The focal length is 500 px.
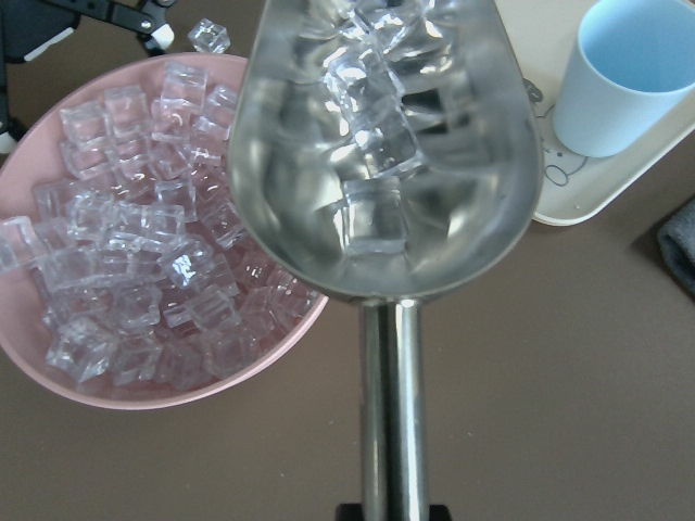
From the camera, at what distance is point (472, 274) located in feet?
0.47

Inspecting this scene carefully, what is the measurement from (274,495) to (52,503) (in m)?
0.14

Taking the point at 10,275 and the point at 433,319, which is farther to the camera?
the point at 433,319

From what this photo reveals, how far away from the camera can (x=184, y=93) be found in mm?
305

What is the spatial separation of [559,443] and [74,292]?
0.958ft

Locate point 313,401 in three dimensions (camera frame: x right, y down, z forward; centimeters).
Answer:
(-2.2, 8.8, 31.1)

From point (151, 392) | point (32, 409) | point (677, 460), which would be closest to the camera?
point (151, 392)

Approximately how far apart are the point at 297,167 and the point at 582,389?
238 millimetres

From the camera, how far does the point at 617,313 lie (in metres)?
0.32

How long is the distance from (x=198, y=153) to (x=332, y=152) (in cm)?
18.6

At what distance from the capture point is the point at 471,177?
156mm

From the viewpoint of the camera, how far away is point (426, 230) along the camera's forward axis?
15.1 cm

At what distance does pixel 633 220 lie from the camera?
337mm

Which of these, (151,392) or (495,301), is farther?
(495,301)

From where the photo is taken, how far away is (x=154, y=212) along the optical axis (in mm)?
307

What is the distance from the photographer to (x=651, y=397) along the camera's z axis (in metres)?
0.30

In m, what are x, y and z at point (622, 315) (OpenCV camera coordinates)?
(0.172, 0.036, 0.316)

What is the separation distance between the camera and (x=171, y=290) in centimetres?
29.8

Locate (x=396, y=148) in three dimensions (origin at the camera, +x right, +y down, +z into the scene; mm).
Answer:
(15, -34, 155)

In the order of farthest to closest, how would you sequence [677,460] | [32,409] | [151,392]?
[32,409]
[677,460]
[151,392]

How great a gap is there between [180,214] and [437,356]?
0.597 feet

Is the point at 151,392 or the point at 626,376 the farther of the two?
the point at 626,376

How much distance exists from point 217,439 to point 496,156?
0.795 ft
